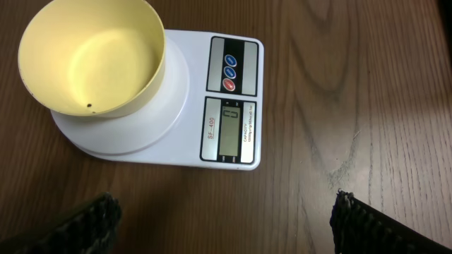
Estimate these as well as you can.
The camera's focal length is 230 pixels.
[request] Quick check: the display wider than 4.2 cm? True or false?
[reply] false
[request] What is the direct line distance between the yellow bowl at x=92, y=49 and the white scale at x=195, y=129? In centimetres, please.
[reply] approximately 13.1 cm
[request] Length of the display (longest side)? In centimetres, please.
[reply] approximately 5.2 cm
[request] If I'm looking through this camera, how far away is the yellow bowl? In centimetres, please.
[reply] approximately 22.9 cm
